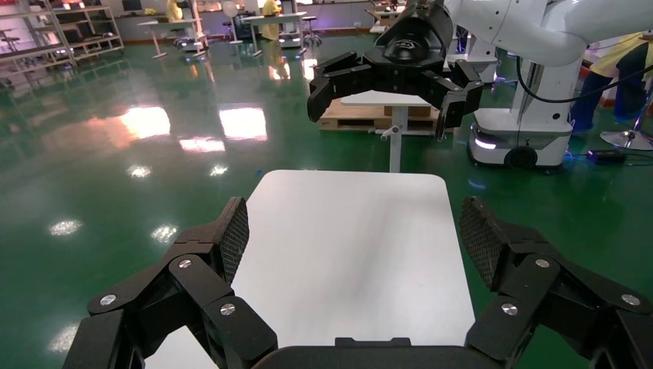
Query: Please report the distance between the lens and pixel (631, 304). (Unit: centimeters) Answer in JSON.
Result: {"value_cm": 8.9}
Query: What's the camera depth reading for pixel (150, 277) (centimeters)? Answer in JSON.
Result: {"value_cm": 10.2}
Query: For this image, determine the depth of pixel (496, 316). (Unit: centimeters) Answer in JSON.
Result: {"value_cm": 8.2}
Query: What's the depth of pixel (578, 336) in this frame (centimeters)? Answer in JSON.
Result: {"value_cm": 9.7}
